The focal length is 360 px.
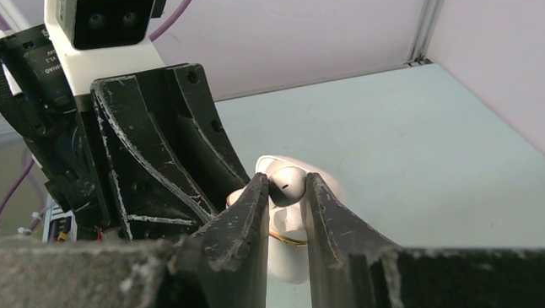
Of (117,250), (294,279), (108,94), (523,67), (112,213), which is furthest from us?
(523,67)

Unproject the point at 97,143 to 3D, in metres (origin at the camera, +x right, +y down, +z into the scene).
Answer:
(-0.097, -0.006, 0.205)

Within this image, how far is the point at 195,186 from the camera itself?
0.187m

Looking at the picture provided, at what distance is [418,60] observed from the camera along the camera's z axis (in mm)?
944

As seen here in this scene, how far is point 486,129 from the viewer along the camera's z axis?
0.712 m

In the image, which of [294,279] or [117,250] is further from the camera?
[294,279]

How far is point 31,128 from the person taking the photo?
0.283m

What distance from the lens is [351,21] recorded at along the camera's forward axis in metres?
0.822

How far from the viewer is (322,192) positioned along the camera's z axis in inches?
4.58

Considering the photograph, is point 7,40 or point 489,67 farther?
point 489,67

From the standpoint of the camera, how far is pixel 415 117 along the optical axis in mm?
737

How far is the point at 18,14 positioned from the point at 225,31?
0.452 m

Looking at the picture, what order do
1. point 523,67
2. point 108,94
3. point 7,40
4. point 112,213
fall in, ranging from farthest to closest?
point 523,67 → point 7,40 → point 112,213 → point 108,94

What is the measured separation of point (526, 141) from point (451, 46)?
28.2 cm

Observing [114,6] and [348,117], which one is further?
[348,117]

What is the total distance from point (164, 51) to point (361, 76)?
17.40 inches

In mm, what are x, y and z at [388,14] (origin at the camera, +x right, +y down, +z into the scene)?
(277, -332, 838)

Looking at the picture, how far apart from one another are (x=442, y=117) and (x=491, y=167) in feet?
0.477

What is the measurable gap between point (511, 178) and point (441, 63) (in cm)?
37.1

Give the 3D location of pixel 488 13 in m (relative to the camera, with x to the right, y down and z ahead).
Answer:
(0.447, -0.290, 0.715)

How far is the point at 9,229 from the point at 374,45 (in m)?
0.821

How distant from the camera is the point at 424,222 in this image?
1.843ft

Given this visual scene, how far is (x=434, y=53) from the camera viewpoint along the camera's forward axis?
2.925ft
